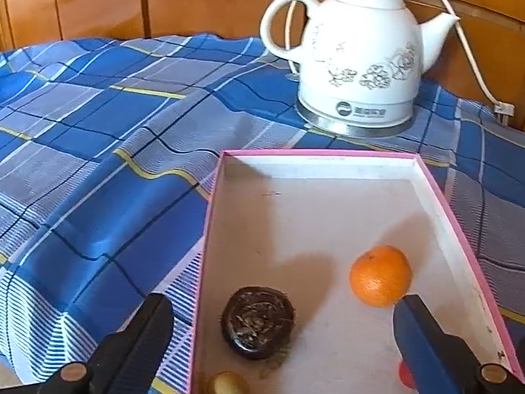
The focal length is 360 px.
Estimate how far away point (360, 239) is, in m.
0.280
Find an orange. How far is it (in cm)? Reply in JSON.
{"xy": [381, 275], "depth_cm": 21.4}
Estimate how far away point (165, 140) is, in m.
0.370
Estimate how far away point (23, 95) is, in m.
0.508
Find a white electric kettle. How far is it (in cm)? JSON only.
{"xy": [362, 57], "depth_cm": 35.1}
